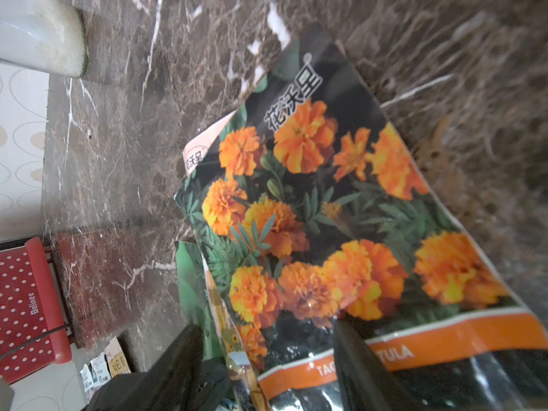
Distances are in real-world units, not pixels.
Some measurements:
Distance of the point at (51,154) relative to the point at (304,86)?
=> Somewhere around 50.2 centimeters.
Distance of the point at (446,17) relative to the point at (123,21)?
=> Somewhere around 21.4 centimeters.
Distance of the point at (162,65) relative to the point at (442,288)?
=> Somewhere around 18.4 centimeters.
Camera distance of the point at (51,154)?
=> That's 38.9 centimeters.
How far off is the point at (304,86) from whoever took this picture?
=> 8.9 centimeters from the camera.
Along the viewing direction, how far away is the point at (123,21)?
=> Estimated at 17.2 centimeters.
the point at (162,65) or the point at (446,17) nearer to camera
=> I'd say the point at (446,17).
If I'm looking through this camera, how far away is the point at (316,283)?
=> The camera is 9.5 centimeters from the point at (316,283).
